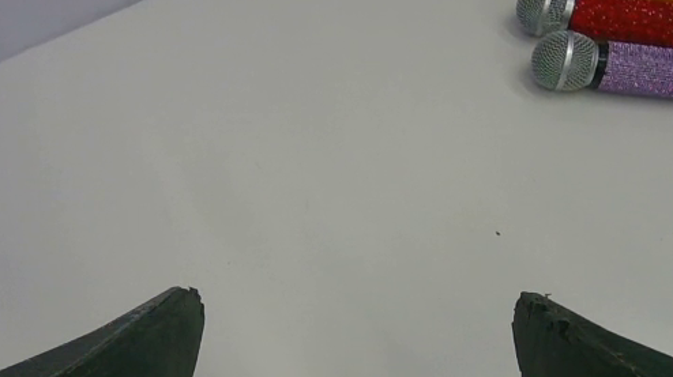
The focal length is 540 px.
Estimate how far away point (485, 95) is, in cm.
48.3
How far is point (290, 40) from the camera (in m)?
0.54
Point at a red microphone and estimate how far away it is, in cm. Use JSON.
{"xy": [549, 7], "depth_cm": 47.9}
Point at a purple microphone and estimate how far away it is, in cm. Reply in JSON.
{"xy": [571, 61], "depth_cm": 44.3}
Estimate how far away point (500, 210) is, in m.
0.42
